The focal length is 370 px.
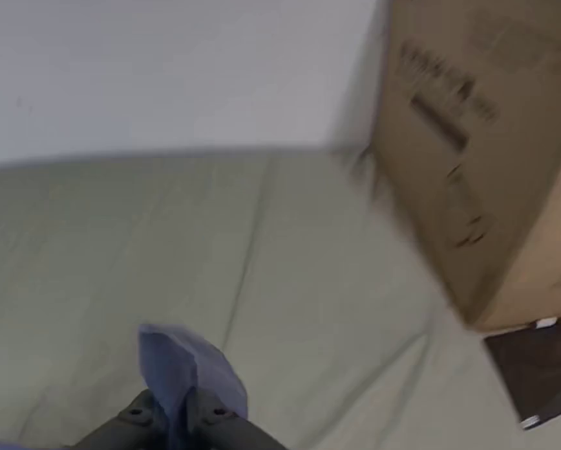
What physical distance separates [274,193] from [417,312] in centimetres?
37.6

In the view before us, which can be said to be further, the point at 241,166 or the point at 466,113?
the point at 241,166

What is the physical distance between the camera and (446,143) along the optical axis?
64.4cm

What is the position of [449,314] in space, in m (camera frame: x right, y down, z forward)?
(0.287, 0.139, 0.571)

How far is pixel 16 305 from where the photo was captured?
1.538ft

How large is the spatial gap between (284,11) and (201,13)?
0.191 metres

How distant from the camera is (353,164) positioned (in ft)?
3.002

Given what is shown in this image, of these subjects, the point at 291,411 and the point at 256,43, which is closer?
the point at 291,411

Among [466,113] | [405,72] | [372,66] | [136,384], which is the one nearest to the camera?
[136,384]

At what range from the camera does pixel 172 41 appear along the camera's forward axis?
2.521ft

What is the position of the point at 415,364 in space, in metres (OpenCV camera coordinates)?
(0.202, 0.191, 0.490)

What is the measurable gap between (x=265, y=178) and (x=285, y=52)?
312 mm

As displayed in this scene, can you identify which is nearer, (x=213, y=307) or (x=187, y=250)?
(x=213, y=307)

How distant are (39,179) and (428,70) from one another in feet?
3.018

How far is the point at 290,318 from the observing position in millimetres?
530

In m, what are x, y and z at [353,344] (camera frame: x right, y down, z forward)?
(0.110, 0.165, 0.508)

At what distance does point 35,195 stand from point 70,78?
312 mm

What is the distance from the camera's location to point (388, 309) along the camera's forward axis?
0.564 metres

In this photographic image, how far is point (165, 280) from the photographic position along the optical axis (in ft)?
1.823

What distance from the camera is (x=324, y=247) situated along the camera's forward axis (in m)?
0.662

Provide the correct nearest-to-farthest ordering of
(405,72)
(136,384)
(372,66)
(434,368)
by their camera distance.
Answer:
(136,384)
(434,368)
(405,72)
(372,66)

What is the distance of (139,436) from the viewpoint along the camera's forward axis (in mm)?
75

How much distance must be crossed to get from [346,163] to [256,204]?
0.301 m
